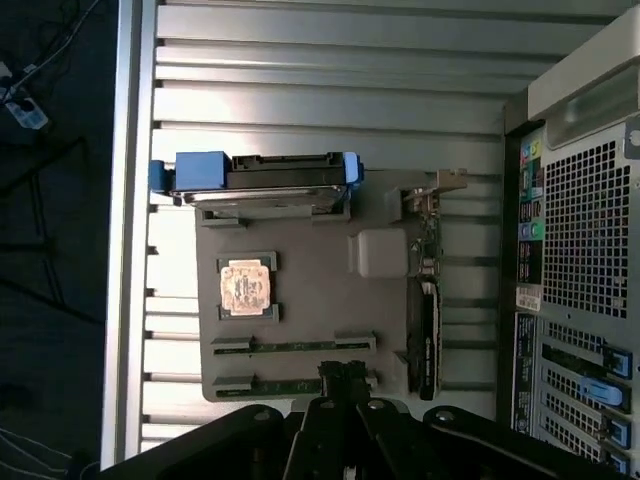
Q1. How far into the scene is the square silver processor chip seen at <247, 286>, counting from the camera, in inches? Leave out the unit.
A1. 13.7

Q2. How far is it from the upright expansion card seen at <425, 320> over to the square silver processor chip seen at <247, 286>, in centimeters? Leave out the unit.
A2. 15.4

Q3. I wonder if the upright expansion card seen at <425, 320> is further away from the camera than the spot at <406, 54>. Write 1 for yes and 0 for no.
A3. 0

